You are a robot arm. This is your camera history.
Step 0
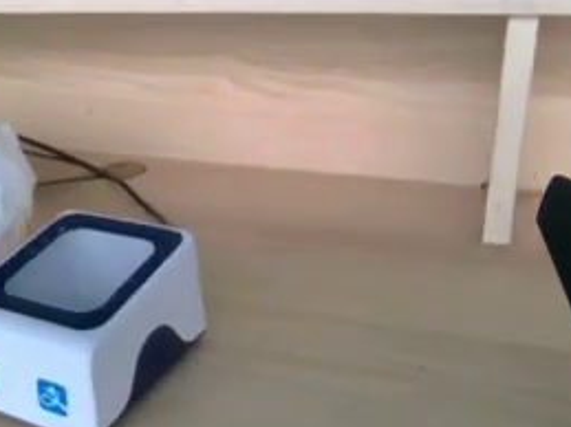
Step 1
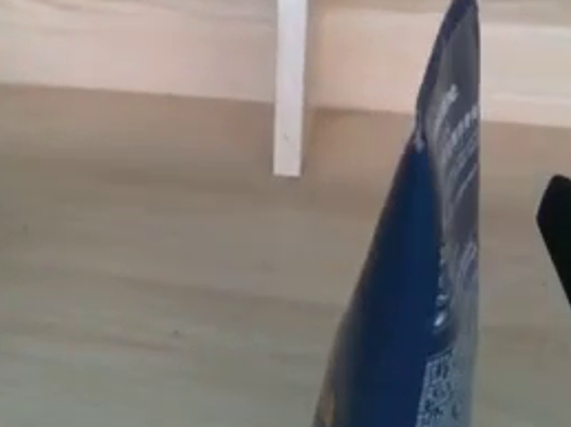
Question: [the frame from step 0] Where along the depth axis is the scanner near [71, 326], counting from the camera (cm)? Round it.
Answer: Its depth is about 35 cm.

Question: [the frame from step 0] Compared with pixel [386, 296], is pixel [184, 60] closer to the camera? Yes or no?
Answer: No.

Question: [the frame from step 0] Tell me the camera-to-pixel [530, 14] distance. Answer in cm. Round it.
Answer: Roughly 48 cm from the viewpoint.

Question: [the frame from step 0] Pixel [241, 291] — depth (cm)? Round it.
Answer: Its depth is about 50 cm.

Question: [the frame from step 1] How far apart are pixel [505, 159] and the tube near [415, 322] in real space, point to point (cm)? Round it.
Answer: roughly 35 cm

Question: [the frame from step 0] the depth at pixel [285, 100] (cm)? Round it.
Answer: The depth is 67 cm.

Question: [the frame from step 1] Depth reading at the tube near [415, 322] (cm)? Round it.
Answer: The depth is 20 cm.

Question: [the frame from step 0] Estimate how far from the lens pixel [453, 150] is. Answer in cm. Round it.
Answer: Its depth is about 64 cm.

